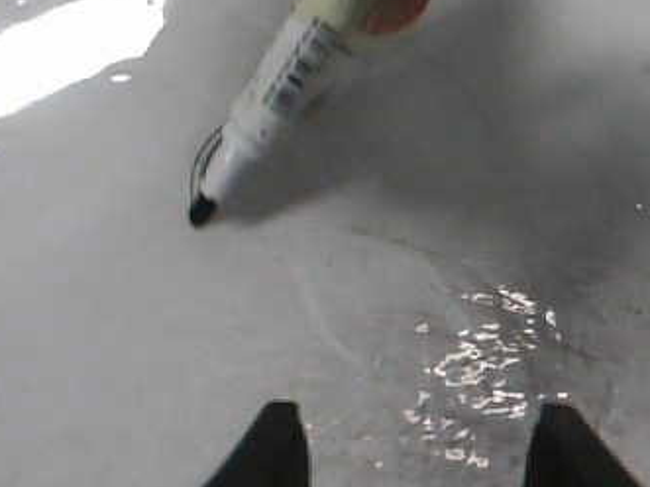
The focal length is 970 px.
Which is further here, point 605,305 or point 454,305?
point 605,305

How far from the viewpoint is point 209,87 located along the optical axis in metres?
0.261

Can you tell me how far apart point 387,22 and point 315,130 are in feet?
0.143

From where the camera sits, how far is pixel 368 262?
0.259 metres

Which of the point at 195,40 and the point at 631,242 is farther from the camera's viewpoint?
the point at 631,242

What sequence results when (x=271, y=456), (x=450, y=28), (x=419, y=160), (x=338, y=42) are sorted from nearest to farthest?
(x=271, y=456) < (x=338, y=42) < (x=419, y=160) < (x=450, y=28)

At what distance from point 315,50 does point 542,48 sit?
0.126m

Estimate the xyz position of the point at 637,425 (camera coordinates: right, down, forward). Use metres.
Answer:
(0.089, 0.052, 0.273)

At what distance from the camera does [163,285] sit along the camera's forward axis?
232 millimetres

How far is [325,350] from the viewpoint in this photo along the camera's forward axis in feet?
0.797

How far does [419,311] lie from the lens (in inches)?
10.20

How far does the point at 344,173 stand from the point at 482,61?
73 millimetres

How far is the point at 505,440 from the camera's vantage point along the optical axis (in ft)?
0.832

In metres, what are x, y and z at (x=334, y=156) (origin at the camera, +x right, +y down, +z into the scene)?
(0.003, -0.024, 0.269)

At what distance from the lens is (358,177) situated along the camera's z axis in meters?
0.269

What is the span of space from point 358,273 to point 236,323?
0.037 meters

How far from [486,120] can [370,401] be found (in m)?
0.104

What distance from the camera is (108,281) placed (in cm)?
22.7

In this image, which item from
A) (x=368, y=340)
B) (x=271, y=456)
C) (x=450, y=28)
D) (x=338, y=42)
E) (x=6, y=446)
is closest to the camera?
(x=271, y=456)

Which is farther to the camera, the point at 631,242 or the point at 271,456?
the point at 631,242

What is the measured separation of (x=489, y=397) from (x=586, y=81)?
0.128 m

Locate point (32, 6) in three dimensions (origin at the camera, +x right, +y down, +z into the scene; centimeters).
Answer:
(-7.2, -5.9, 24.8)

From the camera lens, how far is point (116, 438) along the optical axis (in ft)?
0.702
